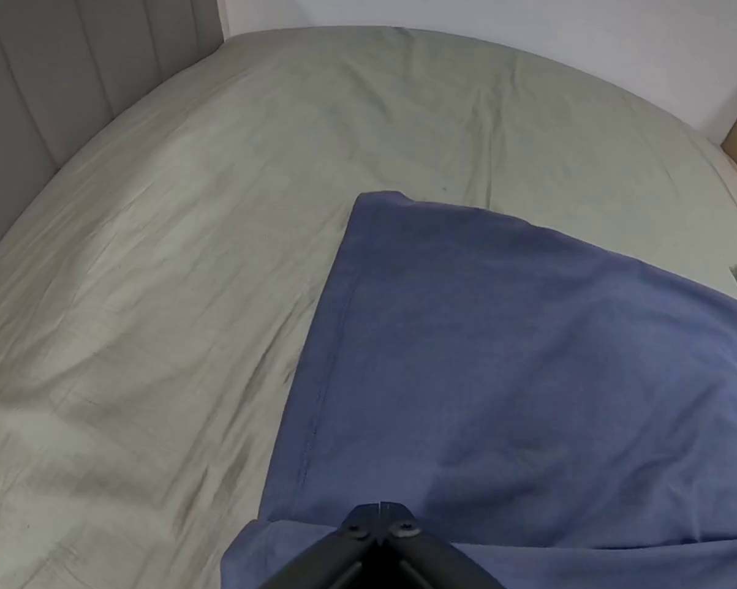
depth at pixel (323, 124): 0.350 meters.
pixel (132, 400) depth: 0.167 meters.
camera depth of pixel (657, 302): 0.210 meters.
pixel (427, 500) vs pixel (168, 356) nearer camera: Pixel (427, 500).
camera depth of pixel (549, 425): 0.161 meters.
